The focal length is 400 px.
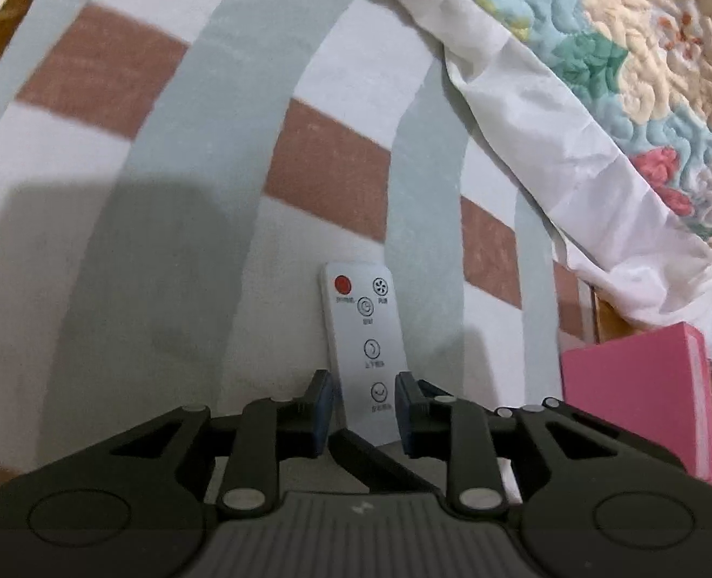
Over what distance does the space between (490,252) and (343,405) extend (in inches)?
6.50

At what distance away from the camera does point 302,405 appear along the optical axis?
108mm

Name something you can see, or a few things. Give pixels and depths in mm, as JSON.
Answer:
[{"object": "pink book", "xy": [636, 403], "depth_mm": 235}, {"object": "bed sheet", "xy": [149, 236], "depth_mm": 139}, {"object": "small white remote", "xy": [364, 348], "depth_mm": 177}]

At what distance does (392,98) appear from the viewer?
0.765 feet

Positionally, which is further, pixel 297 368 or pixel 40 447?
pixel 297 368

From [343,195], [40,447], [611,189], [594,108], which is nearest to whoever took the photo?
[40,447]

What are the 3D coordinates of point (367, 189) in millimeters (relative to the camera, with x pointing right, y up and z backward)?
(6, 54, -214)

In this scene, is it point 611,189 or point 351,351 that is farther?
point 611,189

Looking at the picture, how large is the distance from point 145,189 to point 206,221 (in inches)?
1.15

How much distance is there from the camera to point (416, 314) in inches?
8.32

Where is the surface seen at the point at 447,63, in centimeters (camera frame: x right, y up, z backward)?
(6.0, 15.0, -23.4)

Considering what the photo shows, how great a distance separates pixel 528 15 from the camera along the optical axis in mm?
193

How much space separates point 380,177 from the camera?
22.3 cm

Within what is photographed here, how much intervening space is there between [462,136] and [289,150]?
144 millimetres

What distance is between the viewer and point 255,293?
0.521ft

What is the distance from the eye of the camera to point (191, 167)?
6.15 inches

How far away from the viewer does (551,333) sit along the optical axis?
30.0cm

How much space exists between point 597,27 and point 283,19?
7.93 inches
